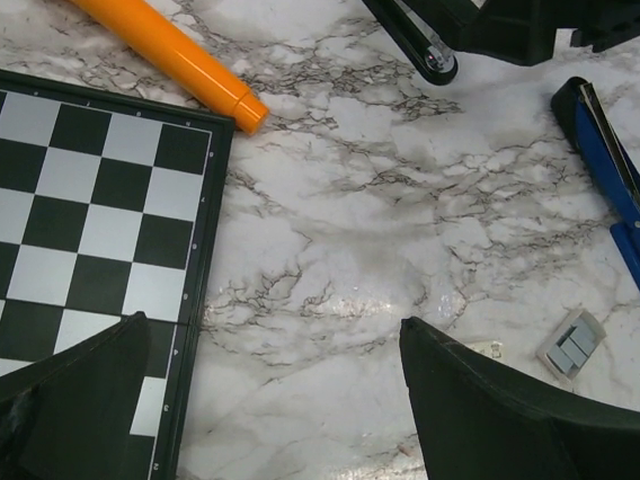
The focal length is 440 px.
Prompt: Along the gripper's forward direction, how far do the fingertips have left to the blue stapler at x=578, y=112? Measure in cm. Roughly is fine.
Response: 28 cm.

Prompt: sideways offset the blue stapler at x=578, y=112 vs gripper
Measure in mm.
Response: 265 mm to the right.

